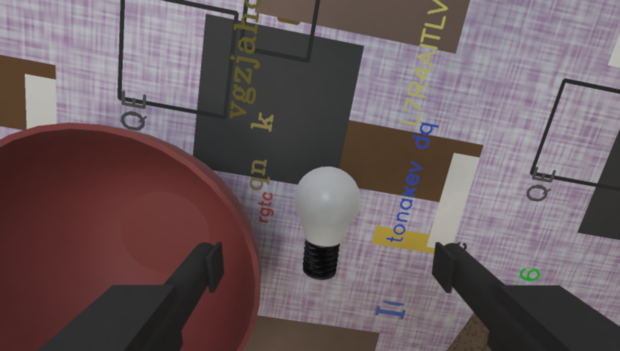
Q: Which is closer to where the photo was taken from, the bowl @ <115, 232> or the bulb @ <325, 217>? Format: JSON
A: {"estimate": "bulb"}
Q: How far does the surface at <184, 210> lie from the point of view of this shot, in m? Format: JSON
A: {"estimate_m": 0.200}
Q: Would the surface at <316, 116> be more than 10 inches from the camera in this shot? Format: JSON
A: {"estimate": false}
